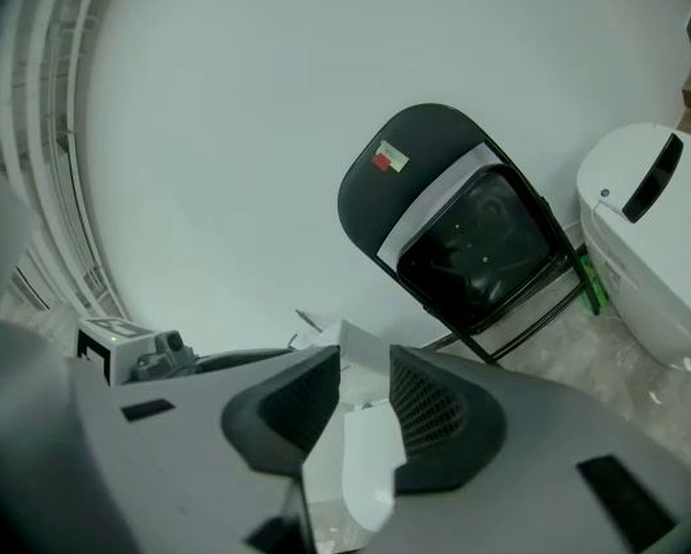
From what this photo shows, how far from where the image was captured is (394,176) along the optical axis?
1.467 feet

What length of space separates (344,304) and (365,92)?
30.66 inches

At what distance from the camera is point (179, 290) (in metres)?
1.111

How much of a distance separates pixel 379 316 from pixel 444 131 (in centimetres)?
75.6

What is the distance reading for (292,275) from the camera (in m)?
0.819

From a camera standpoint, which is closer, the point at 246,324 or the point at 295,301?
the point at 295,301

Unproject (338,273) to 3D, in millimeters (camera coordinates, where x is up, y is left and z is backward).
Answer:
(12, 29, -778)

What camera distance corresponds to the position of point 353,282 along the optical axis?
0.795 meters

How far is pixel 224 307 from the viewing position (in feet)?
3.572

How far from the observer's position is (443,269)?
1.744 feet

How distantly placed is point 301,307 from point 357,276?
1.127 feet

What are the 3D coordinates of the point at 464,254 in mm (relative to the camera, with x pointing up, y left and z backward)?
(59, -337, -498)

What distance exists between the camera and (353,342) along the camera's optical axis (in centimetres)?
56.3

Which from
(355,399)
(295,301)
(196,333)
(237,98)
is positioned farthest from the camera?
(196,333)

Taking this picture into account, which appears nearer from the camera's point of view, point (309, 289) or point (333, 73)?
point (333, 73)

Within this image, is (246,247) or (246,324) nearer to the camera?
(246,247)

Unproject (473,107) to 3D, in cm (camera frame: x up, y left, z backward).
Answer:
(43.7, -33.1, -33.8)

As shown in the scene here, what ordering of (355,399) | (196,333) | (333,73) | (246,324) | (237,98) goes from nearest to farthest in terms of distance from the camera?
1. (333,73)
2. (237,98)
3. (355,399)
4. (246,324)
5. (196,333)

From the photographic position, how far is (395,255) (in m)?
0.691

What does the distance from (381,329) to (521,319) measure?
673 millimetres

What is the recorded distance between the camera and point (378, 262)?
1.847 ft

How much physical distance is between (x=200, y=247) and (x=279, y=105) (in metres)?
0.730

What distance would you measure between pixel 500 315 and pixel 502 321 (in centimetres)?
34.2
